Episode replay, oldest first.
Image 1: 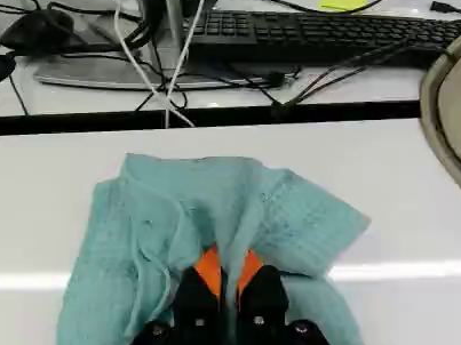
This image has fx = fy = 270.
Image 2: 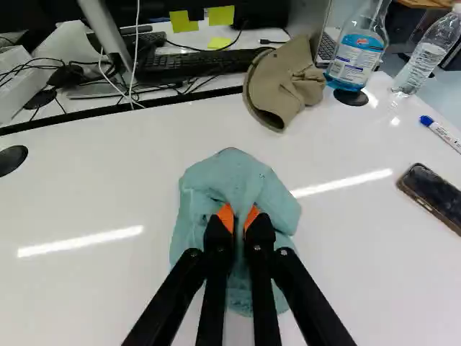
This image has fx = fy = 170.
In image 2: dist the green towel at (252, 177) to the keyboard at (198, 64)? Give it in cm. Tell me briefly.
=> About 46.6 cm apart.
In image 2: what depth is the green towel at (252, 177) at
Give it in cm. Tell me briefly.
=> Around 15.7 cm.
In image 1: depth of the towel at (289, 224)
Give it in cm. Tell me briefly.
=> Close to 19.6 cm.
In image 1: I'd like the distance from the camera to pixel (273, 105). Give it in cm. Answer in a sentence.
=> It's about 32.7 cm away.
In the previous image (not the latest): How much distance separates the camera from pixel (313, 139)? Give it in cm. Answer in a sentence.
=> I'd estimate 30.5 cm.
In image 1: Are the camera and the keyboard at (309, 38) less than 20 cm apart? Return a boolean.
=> false
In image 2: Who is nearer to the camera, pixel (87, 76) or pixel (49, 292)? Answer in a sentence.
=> Pretty sure it's pixel (49, 292).
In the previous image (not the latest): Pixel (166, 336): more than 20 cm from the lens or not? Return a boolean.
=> false
